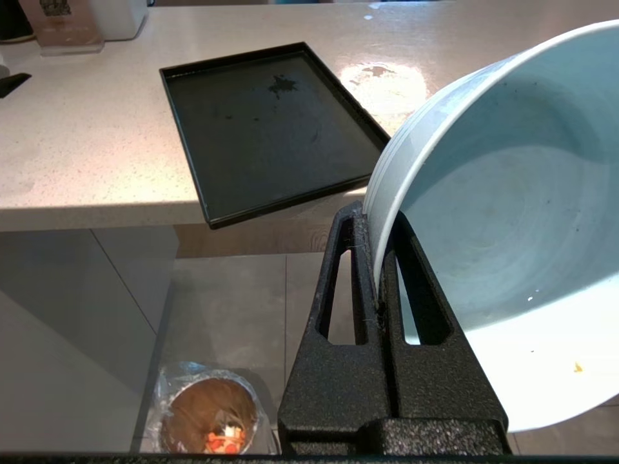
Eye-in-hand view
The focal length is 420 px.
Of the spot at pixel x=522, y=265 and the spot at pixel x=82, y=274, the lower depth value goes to the spot at pixel x=522, y=265.
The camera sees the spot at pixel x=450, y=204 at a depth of 195 millimeters.
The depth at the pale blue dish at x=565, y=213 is 197 millimeters.
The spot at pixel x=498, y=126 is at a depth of 179 millimeters.
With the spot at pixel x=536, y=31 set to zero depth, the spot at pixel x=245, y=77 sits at -128 millimeters.
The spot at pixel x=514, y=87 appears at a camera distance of 164 millimeters.
